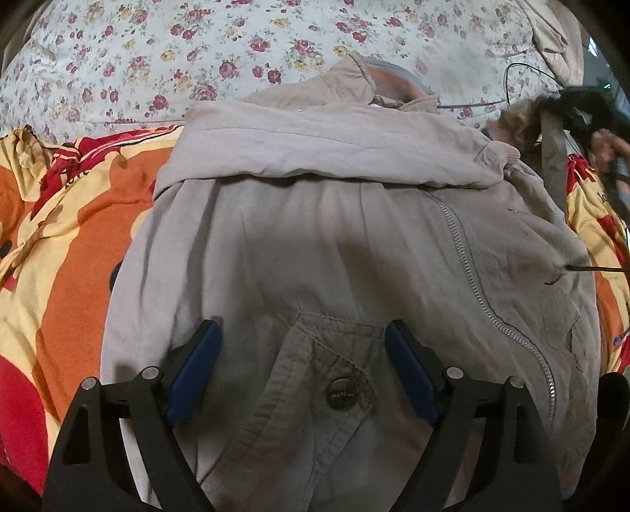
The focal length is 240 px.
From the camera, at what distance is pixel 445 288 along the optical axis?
0.11 metres

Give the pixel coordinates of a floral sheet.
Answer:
(158, 59)

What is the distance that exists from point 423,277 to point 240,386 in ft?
0.34

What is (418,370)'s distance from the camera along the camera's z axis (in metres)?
0.07

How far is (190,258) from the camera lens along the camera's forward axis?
115 millimetres

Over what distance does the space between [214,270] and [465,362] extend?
0.13 metres

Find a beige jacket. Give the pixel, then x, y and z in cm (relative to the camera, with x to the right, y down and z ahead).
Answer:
(315, 236), at (0.6, -1.2, 13.6)

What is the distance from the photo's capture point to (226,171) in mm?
147

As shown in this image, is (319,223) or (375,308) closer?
(375,308)

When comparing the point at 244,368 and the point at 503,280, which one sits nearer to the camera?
the point at 244,368

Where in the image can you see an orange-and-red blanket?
[71,236]

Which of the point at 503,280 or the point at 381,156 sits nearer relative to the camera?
the point at 503,280

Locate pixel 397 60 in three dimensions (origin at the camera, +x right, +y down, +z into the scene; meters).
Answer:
(0.148, -0.313, 0.266)

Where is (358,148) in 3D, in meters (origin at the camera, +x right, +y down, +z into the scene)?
(0.041, -0.083, 0.166)

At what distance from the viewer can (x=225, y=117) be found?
0.557ft

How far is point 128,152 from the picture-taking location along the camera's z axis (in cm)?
24.0

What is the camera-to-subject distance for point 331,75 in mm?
259

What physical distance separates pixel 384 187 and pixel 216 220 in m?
0.12

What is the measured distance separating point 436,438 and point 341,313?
74 mm

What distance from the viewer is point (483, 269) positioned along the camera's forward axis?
131mm
